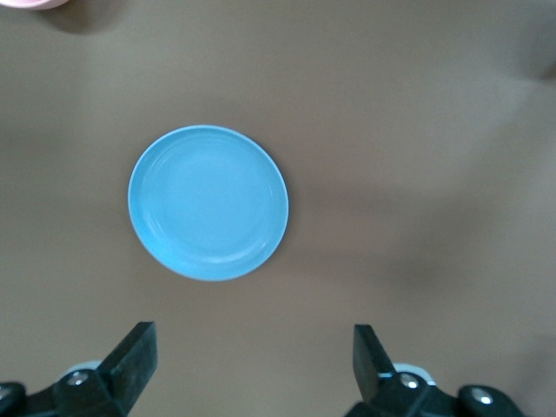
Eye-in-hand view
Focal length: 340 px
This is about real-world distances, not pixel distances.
What is the direct line distance between the spot at pixel x=284, y=54 and the spot at pixel x=486, y=28? No need to be exact. Use a full sentence.
Answer:
A string stretched from the spot at pixel x=284, y=54 to the spot at pixel x=486, y=28 would measure 231 millimetres.
Work out how far the spot at pixel x=243, y=202 is from the camera's viewpoint. No need to be exact. Use a full sentence.
Answer:
The distance between the lens and the spot at pixel x=243, y=202 is 436 millimetres.
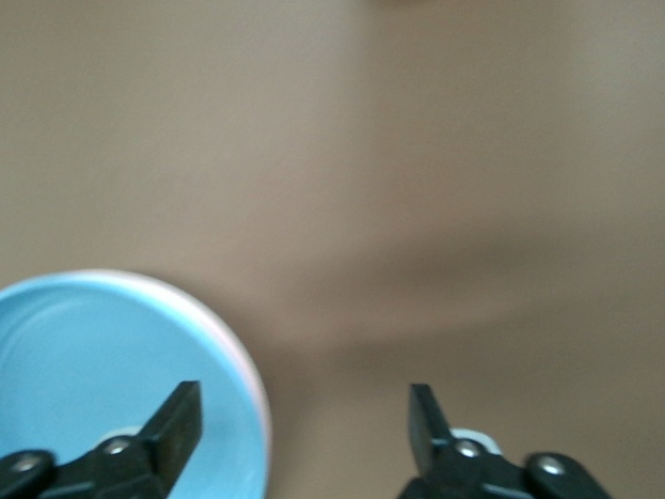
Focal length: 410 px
What is the direct line distance between the spot at pixel x=221, y=125 and the spot at pixel x=205, y=153? No need to be exact. Use a full sentence.
Answer:
A string stretched from the spot at pixel x=221, y=125 to the spot at pixel x=205, y=153 would measure 20 millimetres.
Work out how far the spot at pixel x=423, y=411 is from the camera's viewpoint. No need to be exact. Use a full sentence.
Answer:
The distance between the lens and the spot at pixel x=423, y=411 is 129 millimetres.
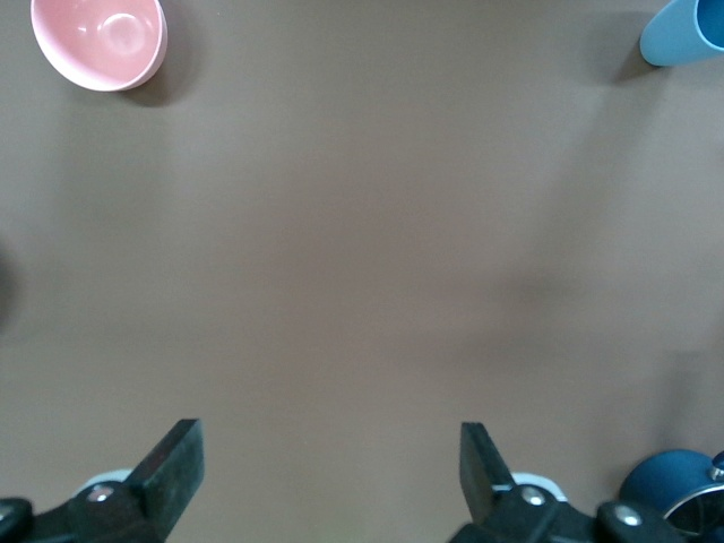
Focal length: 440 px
What is the direct line distance between the spot at pixel x=364, y=45 and the spot at pixel x=287, y=243? No need to be exact. Use a full sentence.
Answer:
A string stretched from the spot at pixel x=364, y=45 to the spot at pixel x=287, y=243 would measure 253 millimetres.
Work out how far the spot at pixel x=141, y=341 is from the camera's viewpoint. No need to be exact. Use a full sentence.
Answer:
The distance between the lens and the spot at pixel x=141, y=341 is 587 millimetres.
